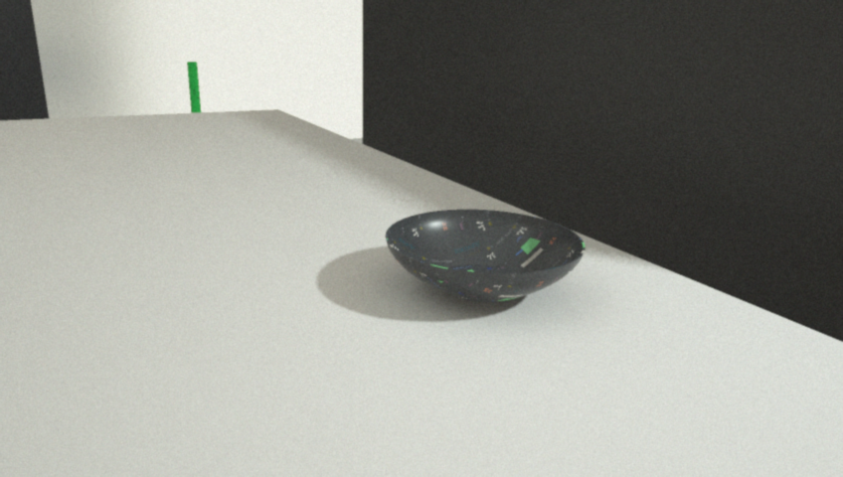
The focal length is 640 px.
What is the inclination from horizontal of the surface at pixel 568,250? about 52 deg
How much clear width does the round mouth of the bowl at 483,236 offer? about 0.200 m
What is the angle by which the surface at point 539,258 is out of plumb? about 54 deg
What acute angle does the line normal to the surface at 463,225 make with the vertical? about 53 deg
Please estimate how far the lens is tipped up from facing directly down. about 71 deg
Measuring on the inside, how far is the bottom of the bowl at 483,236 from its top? about 0.050 m
